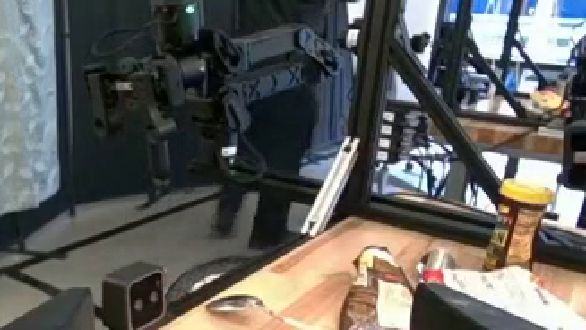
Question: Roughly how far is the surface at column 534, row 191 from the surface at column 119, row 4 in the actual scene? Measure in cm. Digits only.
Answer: 272.6

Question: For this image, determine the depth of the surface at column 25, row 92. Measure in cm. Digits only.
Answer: 250.7

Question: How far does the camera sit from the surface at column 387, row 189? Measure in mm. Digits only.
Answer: 874

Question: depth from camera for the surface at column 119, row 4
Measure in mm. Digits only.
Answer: 2952

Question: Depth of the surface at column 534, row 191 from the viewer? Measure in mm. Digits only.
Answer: 617

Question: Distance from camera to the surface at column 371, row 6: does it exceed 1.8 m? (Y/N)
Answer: N

